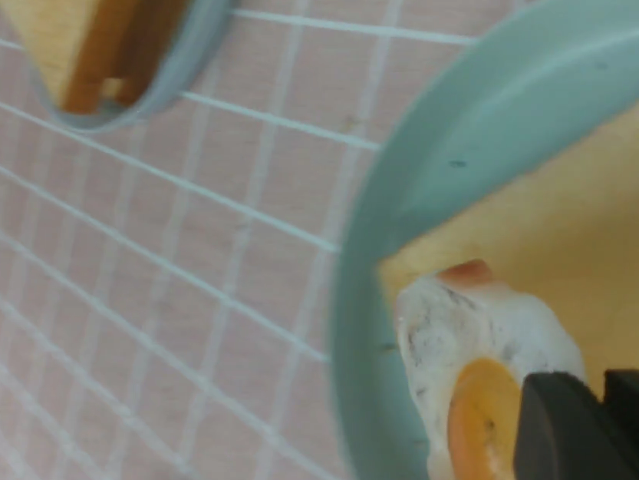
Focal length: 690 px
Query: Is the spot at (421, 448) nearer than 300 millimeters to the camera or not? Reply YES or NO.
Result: YES.
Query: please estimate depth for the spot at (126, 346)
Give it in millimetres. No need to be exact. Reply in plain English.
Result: It's about 374 millimeters away.
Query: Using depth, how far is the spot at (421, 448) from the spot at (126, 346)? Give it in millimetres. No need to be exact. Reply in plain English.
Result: That's roughly 195 millimeters.
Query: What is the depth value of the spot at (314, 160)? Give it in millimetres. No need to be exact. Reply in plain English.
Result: Maybe 288 millimeters.
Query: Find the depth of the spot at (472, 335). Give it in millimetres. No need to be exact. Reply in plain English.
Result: About 145 millimeters.
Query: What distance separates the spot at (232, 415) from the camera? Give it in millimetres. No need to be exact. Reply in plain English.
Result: Its depth is about 310 millimeters.
